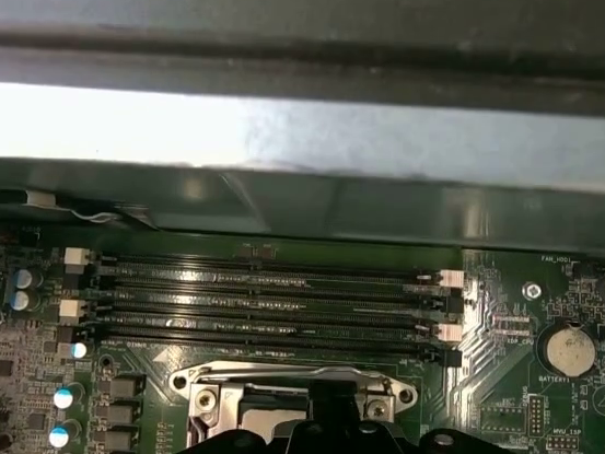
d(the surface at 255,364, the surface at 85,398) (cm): 7
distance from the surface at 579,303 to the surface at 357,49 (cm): 19
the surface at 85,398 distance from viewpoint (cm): 18
